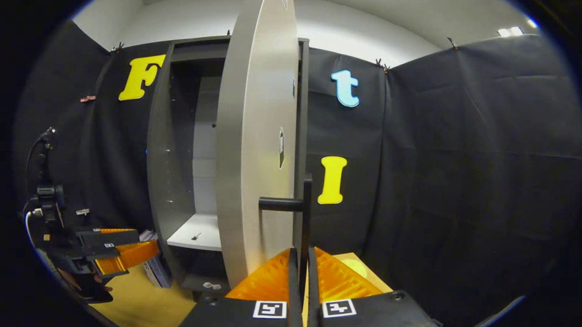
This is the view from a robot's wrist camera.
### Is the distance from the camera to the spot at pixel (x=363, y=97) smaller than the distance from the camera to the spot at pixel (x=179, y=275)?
no

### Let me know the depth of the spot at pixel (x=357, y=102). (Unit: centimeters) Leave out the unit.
104.7

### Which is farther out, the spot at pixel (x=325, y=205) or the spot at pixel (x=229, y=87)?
spot at pixel (x=325, y=205)

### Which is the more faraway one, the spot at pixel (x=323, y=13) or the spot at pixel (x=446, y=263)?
spot at pixel (x=323, y=13)

